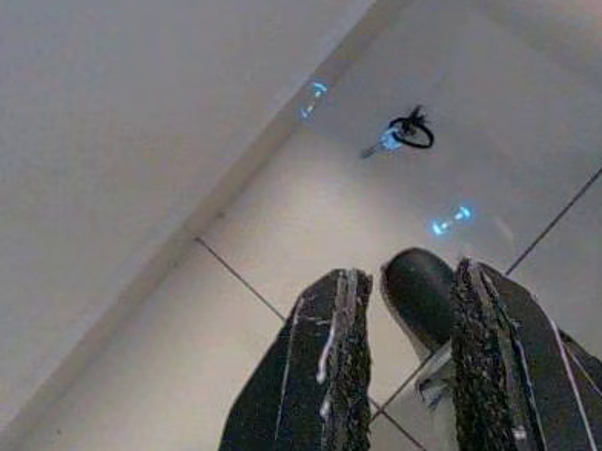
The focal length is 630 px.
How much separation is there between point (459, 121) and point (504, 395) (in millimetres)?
617

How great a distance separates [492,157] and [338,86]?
18.2 centimetres

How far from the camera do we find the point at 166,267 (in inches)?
25.94

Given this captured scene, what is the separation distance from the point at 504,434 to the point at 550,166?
0.635 m

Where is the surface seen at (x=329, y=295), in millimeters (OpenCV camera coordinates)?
(4, 11, 97)

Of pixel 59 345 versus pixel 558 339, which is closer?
pixel 558 339

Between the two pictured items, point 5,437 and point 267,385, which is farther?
point 5,437

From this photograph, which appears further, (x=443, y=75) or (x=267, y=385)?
(x=443, y=75)

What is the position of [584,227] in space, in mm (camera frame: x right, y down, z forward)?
(303, 2, 659)

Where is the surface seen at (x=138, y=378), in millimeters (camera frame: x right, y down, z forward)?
(-177, 166, 702)

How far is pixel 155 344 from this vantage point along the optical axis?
27.53 inches

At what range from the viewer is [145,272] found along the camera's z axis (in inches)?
24.11

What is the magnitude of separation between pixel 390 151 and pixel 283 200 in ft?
0.420

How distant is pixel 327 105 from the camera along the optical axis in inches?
26.50

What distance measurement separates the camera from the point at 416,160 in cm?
66.7

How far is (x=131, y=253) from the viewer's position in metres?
0.542

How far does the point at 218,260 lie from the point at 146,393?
166 millimetres

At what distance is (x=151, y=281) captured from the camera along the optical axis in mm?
649

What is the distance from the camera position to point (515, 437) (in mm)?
72

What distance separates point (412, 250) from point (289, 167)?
0.159 metres

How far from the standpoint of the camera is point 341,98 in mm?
671
